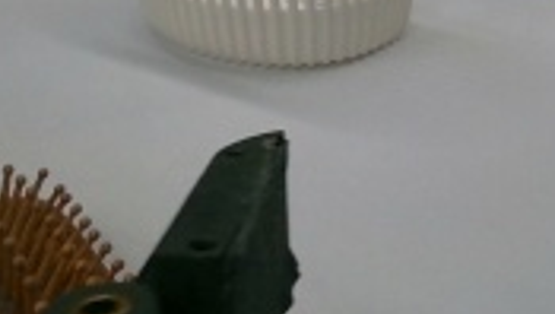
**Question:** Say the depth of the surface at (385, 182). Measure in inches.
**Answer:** Approximately 9.9 in.

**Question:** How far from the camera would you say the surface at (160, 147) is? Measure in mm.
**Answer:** Looks like 281 mm.

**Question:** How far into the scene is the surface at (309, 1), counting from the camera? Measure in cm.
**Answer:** I'd say 30.7 cm.

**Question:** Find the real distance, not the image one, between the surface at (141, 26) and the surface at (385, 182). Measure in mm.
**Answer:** ~190 mm

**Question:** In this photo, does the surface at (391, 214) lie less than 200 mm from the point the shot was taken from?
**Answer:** no

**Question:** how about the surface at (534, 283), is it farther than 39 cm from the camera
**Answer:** no

